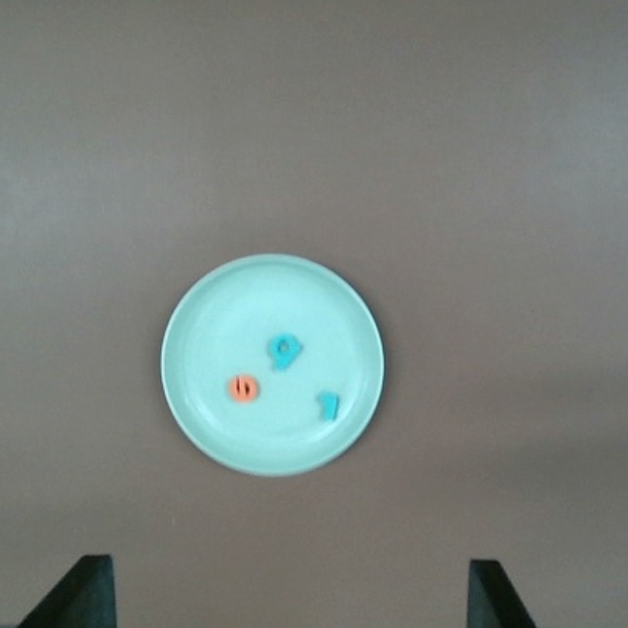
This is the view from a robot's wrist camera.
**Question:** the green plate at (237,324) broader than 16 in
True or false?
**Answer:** False

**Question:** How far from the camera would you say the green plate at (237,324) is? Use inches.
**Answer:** 21.7 in

